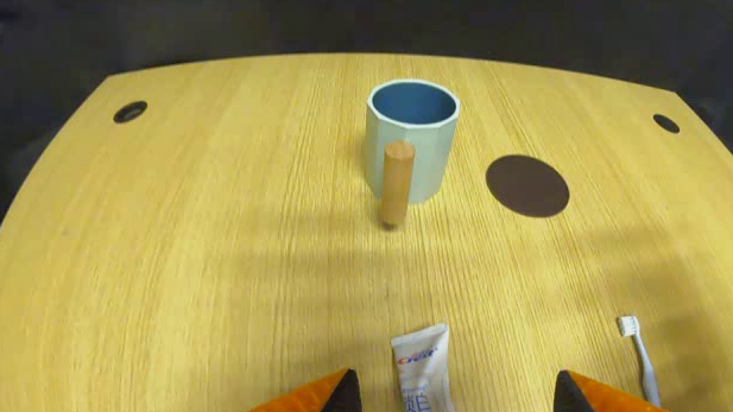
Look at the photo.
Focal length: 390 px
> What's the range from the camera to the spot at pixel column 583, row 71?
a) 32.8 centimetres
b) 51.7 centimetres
b) 51.7 centimetres
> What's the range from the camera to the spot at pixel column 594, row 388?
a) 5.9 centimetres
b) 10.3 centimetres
b) 10.3 centimetres
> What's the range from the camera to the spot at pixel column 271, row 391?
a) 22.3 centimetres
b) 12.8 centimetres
a) 22.3 centimetres
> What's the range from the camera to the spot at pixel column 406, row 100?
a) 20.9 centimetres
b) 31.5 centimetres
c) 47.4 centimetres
b) 31.5 centimetres
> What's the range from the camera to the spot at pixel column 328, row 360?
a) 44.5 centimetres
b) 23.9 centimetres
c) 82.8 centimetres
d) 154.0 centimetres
b) 23.9 centimetres
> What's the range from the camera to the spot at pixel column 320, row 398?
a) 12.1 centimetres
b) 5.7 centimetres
a) 12.1 centimetres
